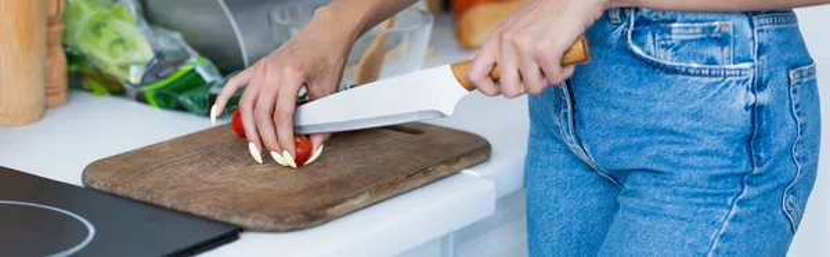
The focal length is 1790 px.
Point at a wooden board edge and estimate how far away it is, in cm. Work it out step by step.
Location: (303, 217)
Endpoints: (87, 187), (489, 156)
Size in the image = √((489 − 87)² + (187 − 156)²) = 403 px
Real size ≈ 36.8 cm
Depth = focal length × real size / size in the image = 1790 × 36.8 / 403 = 163.5 cm
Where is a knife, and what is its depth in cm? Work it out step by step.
Location: (401, 97)
Endpoints: (293, 125), (589, 50)
Size in the image = √((589 − 293)² + (125 − 50)²) = 305 px
Real size ≈ 29.2 cm
Depth = focal length × real size / size in the image = 1790 × 29.2 / 305 = 171.4 cm
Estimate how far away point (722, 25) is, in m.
1.578
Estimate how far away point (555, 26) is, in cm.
157.6
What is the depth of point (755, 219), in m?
1.618
